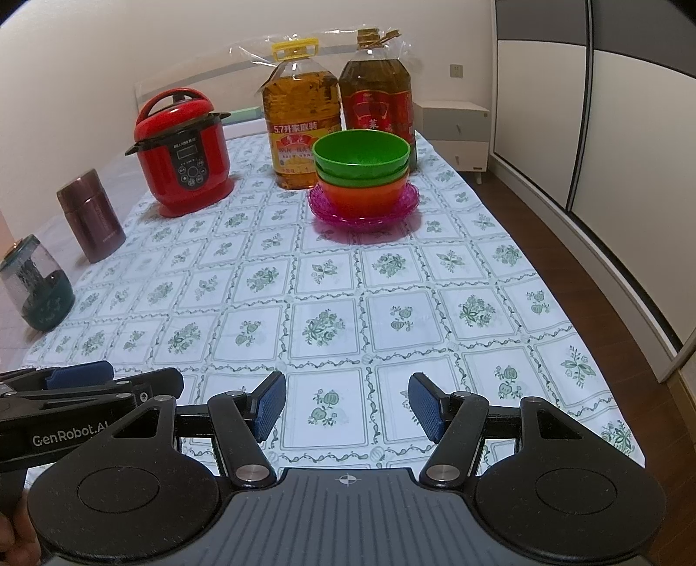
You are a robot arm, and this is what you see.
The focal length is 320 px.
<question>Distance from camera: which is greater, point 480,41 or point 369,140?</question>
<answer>It would be point 480,41.</answer>
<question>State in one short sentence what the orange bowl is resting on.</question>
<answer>The orange bowl is on a pink plate.</answer>
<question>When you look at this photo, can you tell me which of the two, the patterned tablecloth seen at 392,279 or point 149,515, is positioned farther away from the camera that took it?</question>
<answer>It would be the patterned tablecloth seen at 392,279.</answer>
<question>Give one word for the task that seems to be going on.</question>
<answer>stacking</answer>
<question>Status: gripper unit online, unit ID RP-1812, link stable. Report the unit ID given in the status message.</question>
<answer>RP-1812</answer>
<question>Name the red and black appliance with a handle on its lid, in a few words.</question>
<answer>electric pressure cooker</answer>
